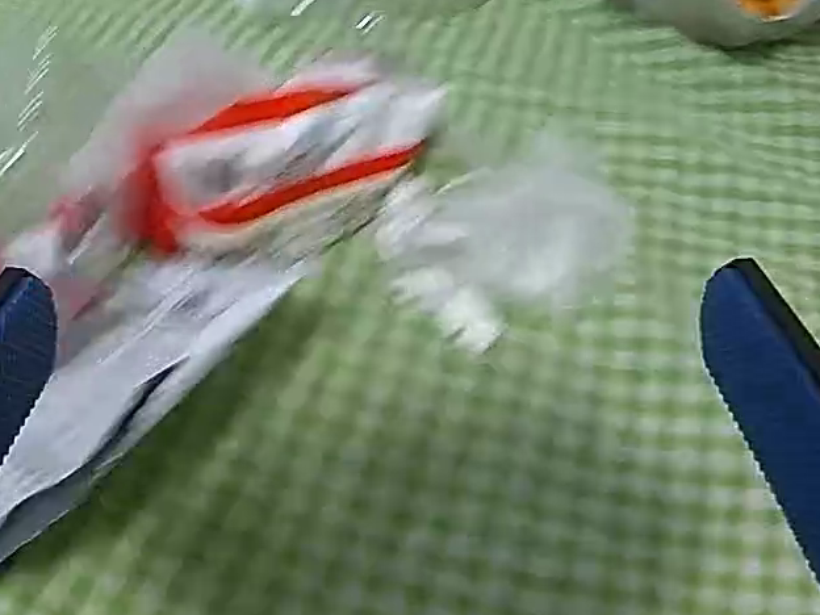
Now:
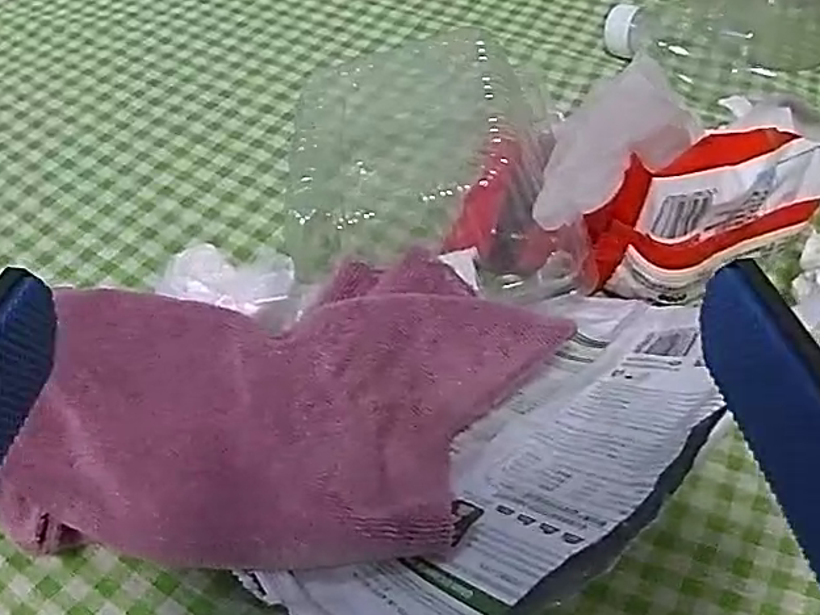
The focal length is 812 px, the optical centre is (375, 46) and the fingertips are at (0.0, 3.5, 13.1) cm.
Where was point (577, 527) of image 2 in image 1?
[49, 471]
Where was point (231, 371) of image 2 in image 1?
out of view
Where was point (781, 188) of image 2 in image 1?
[351, 141]
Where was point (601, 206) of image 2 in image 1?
[127, 176]
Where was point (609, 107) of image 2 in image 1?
[145, 78]
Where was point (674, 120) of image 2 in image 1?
[198, 86]
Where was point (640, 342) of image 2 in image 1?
[176, 302]
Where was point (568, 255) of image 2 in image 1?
[115, 225]
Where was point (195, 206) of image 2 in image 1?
out of view
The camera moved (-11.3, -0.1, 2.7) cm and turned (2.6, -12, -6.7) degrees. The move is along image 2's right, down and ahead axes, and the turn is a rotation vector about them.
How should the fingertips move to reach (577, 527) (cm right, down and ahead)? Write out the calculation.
Same point in image 1: (49, 471)
Lens distortion: too large to triangulate
Depth ≈ 17.0 cm
Right of the camera ≈ 5.0 cm
Down from the camera ≈ 11.8 cm
From the fingertips = (right, down, depth) − fingertips = (5.0, 11.8, 17.0) − (0.0, 3.5, 13.1) = (5.0, 8.3, 3.9) cm
Between the fingers? no
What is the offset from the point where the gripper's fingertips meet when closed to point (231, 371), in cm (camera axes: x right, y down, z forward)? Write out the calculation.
Same point in image 1: out of view, so can't triangulate
Depth ≈ 21.1 cm
Right of the camera ≈ -4.0 cm
Down from the camera ≈ 9.0 cm
From the fingertips = (right, down, depth) − fingertips = (-4.0, 9.0, 21.1) − (0.0, 3.5, 13.1) = (-4.0, 5.5, 8.0) cm
Between the fingers? no
